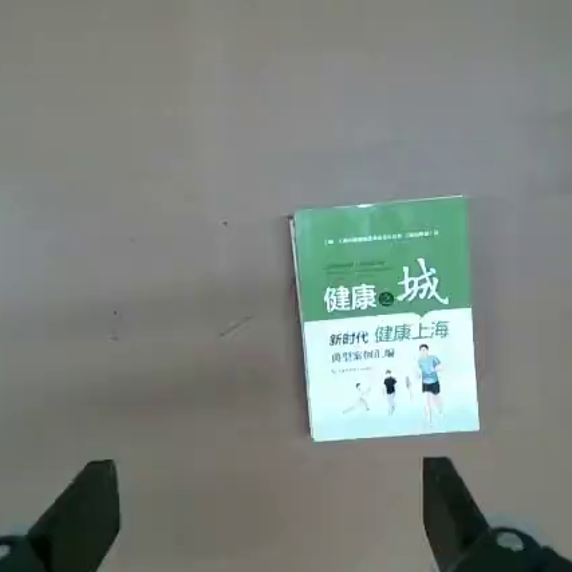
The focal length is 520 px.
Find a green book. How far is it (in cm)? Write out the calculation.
Position in the image: (385, 322)
Endpoints: (377, 204), (393, 436)
Apparent size = √((393 − 377)² + (436 − 204)²) = 233 px
Actual size ≈ 24.0 cm
Depth = focal length × actual size / apparent size = 520 × 24.0 / 233 = 53.6 cm
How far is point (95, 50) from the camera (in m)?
0.546
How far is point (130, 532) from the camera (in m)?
0.586
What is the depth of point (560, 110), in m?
0.553
